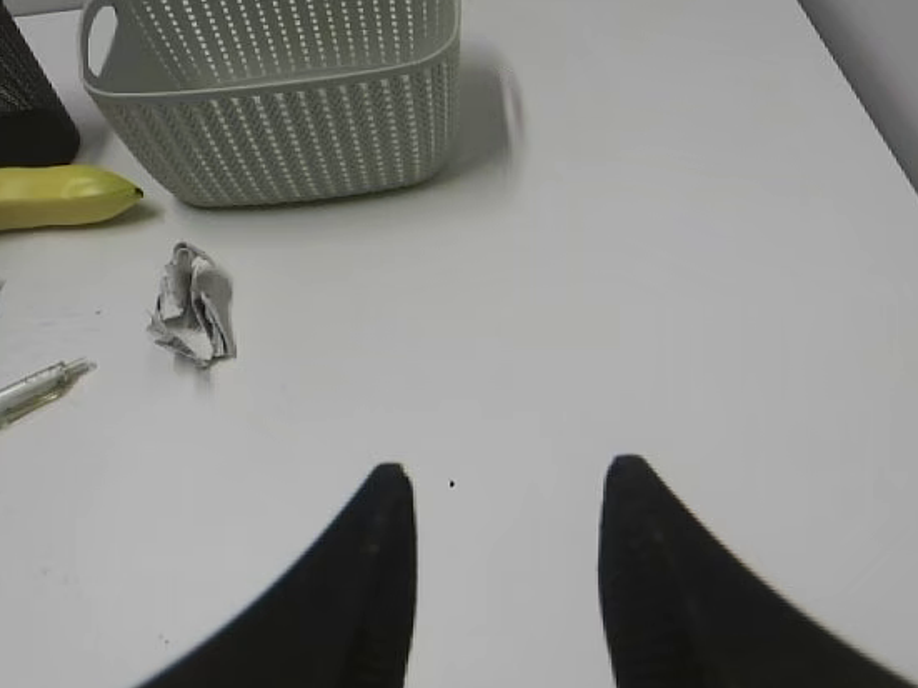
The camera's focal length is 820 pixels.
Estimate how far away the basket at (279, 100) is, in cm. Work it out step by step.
Real span ≈ 18.8 cm
Edges: (92, 97), (455, 97)
Apparent span = 455 − 92 = 363 px
Depth = focal length × real span / apparent span = 820 × 18.8 / 363 = 42.5 cm
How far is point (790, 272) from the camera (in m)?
0.435
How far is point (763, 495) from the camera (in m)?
0.360
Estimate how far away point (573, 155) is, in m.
0.502
